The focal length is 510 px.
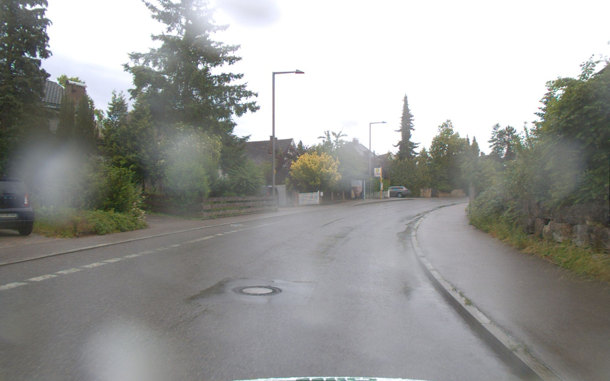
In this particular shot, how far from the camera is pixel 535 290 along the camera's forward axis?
7162 millimetres

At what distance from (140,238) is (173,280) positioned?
648 cm

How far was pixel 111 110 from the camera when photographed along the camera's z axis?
84.5 feet

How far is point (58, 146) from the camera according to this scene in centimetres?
2395

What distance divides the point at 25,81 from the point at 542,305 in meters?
19.6

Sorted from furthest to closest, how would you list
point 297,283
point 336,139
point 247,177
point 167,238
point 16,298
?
point 336,139 > point 247,177 > point 167,238 > point 297,283 > point 16,298

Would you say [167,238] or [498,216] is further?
[498,216]

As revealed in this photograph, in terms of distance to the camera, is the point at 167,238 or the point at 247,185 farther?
the point at 247,185

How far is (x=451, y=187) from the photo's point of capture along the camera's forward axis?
259 feet

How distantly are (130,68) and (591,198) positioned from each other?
25.7m

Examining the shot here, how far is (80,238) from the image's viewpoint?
1334 centimetres

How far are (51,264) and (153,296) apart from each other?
11.6 feet

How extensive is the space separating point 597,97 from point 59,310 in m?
9.30

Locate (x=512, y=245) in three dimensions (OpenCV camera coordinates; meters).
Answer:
(4.67, 1.29, 11.82)

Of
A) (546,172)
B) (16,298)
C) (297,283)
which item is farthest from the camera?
(546,172)

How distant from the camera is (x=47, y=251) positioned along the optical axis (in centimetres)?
1061

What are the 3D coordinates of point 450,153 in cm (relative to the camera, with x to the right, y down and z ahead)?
(2132, -488, 7812)

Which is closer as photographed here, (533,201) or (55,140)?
(533,201)

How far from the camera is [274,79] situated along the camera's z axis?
104 feet

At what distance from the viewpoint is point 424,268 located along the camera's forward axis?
10.1m

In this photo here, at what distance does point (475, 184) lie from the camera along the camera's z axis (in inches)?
846

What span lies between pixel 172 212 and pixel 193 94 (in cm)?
1025

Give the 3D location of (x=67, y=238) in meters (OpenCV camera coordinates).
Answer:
(-6.24, 1.26, 13.21)
